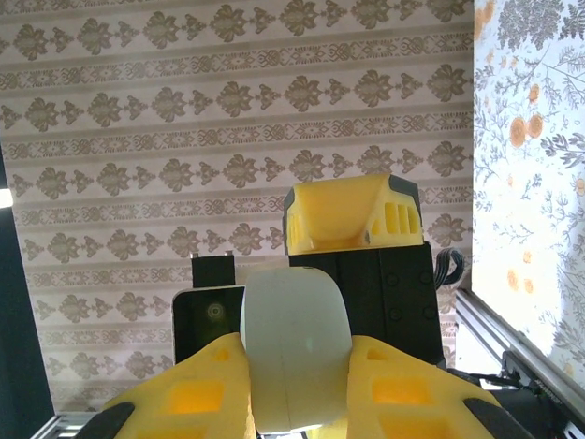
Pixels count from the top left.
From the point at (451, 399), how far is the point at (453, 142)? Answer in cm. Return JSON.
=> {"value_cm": 71.8}
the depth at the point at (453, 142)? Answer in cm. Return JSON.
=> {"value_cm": 69.9}
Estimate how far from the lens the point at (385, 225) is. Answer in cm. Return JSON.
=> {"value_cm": 12.6}
